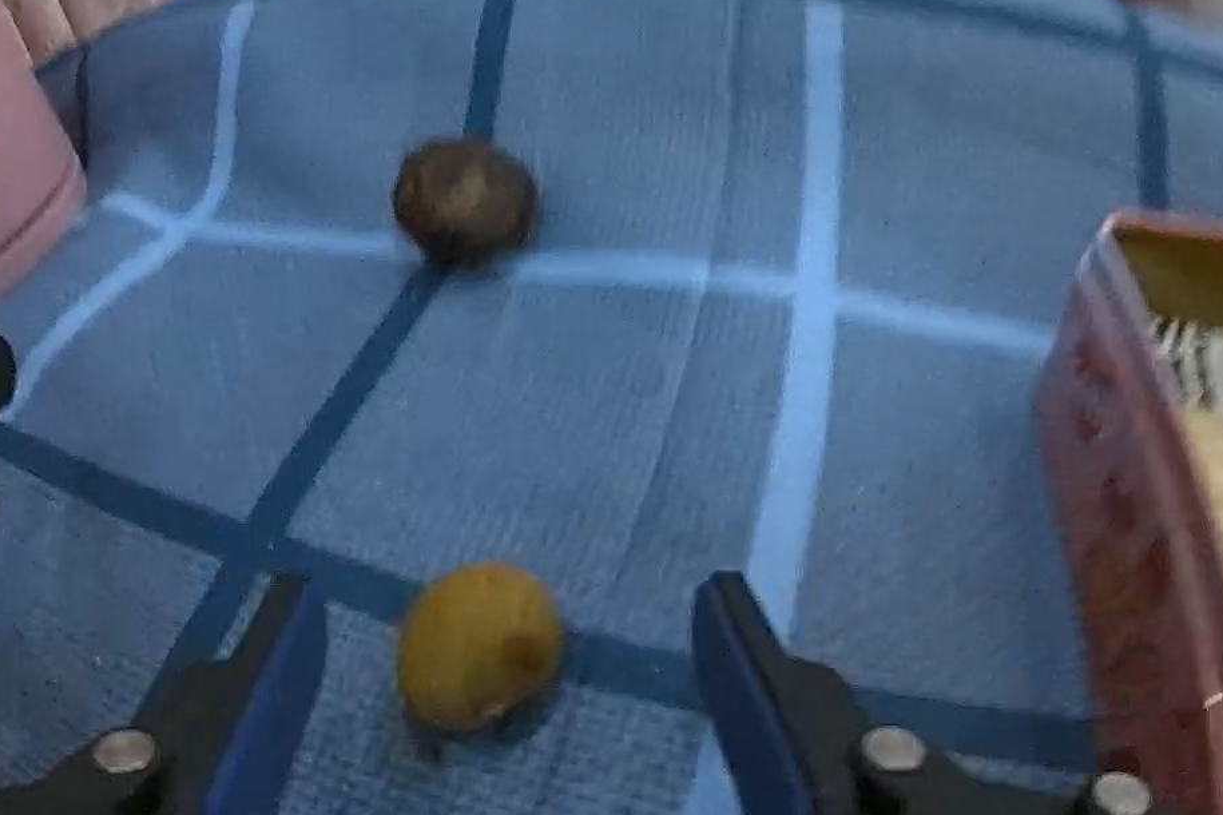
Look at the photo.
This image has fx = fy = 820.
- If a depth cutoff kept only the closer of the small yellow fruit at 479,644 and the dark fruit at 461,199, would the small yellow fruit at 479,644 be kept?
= yes
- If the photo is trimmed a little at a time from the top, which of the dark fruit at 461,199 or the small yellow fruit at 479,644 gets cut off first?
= the dark fruit
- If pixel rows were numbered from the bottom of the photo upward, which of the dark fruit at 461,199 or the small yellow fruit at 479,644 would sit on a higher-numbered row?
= the dark fruit
